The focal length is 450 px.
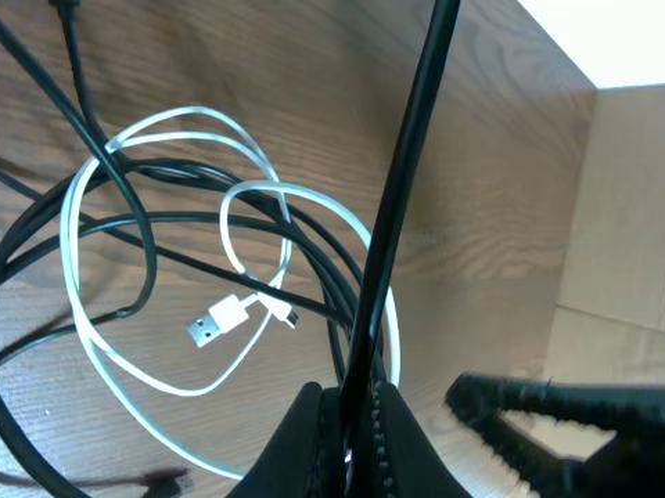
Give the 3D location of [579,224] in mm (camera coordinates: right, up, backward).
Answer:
(463, 45, -821)

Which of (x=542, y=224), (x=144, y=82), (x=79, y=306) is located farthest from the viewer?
(x=542, y=224)

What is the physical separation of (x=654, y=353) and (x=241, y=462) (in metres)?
0.719

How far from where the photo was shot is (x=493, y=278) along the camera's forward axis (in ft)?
2.069

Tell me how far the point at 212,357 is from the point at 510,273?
1.629 feet

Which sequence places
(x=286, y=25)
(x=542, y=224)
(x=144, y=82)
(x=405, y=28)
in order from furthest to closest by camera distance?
(x=542, y=224) → (x=405, y=28) → (x=286, y=25) → (x=144, y=82)

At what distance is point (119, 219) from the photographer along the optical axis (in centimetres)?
25.4

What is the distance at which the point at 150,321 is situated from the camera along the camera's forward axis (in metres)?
0.289

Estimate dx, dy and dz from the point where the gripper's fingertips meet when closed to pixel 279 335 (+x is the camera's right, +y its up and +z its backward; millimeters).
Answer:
(-46, -36, -272)

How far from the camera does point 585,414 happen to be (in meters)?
0.142

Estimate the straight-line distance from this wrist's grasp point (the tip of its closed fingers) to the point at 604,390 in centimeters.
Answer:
10.2

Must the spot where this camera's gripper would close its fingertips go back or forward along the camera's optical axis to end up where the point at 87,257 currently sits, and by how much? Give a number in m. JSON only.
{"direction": "forward", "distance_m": 0.162}

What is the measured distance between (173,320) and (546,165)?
2.038 ft

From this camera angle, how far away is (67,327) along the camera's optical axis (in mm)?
255

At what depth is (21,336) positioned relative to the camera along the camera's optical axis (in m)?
0.241

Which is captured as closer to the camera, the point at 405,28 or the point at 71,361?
the point at 71,361

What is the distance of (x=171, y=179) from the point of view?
0.275 metres

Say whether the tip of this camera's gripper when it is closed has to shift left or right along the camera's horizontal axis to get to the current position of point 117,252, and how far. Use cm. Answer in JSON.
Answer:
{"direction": "left", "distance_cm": 12.9}

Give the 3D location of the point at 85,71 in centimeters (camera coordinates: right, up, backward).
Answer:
(-13.0, 9.3, -24.0)

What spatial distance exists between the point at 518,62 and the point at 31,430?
2.048 feet

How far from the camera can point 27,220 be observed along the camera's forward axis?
0.231 meters

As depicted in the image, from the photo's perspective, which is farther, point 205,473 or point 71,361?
point 205,473

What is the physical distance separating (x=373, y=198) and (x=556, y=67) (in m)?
0.450

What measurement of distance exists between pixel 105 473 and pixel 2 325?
11.7cm

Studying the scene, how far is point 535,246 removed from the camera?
72.0 cm

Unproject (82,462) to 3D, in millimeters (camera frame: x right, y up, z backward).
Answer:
(-150, -129, -274)

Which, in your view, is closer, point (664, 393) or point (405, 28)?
point (664, 393)
